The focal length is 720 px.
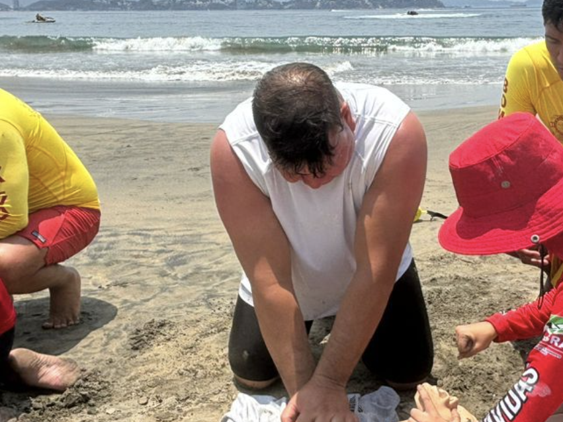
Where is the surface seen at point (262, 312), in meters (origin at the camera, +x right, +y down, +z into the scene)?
(-0.06, 0.34, 2.45)

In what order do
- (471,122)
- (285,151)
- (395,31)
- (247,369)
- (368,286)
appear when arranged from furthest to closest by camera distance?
(395,31) → (471,122) → (247,369) → (368,286) → (285,151)

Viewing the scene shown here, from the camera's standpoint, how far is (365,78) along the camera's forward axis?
590 inches

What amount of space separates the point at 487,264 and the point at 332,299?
165 cm

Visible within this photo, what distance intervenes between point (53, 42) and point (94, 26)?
17789 mm

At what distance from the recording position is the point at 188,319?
12.1ft

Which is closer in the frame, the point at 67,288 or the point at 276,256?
the point at 276,256

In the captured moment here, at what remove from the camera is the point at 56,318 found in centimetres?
374

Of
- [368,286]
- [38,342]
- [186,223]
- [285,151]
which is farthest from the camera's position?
[186,223]

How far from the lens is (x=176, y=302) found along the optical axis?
3.95 meters

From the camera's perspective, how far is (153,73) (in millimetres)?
17162

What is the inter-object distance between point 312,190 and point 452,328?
132 centimetres

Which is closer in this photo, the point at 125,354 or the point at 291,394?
the point at 291,394

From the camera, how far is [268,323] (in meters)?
2.44

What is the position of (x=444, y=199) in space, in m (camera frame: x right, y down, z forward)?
(1.30, -0.09, 5.68)

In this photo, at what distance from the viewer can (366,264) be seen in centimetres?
237

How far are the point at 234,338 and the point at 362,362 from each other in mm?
581

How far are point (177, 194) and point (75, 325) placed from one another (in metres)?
2.67

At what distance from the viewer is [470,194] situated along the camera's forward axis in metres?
1.85

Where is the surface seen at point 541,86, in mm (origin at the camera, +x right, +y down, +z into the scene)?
(1254, -603, 3397)

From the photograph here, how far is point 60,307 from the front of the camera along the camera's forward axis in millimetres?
3734

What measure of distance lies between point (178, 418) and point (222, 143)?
109 centimetres
